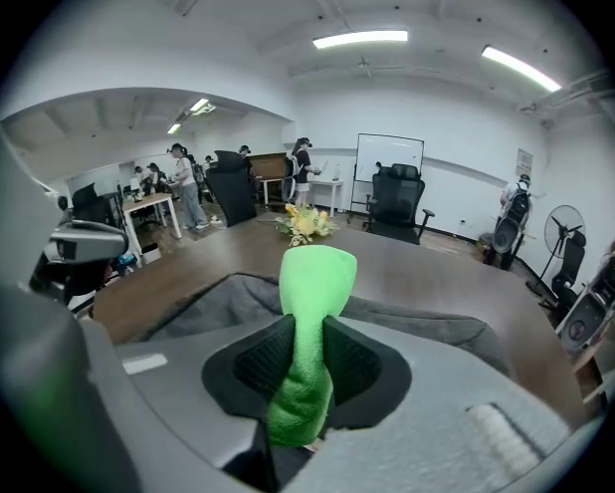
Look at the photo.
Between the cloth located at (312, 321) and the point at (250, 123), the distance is 5.0 m.
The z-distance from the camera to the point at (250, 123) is 3.3 m.
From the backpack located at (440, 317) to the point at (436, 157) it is 3.3 m.
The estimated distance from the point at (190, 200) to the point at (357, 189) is 3.3 m.
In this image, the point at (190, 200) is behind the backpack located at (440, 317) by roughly 2.2 m.
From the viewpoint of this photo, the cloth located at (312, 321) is 0.1 m away.
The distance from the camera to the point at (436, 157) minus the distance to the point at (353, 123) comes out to -0.4 m.
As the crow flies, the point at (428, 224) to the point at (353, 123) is 2.6 m.
